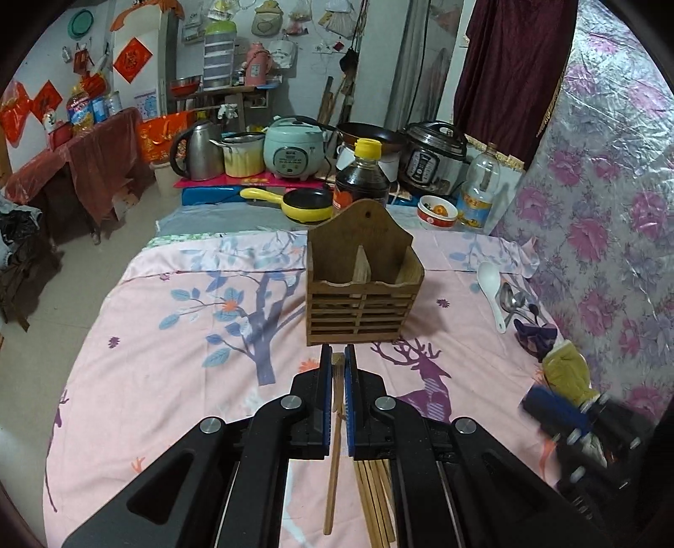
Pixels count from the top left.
Along the camera's viewing axis, the spot at [335, 64] is 1.597 meters out.
The range from the camera to the spot at [144, 195] is 1.592 meters.
The spot at [250, 154] appears at a camera distance of 0.789 meters.
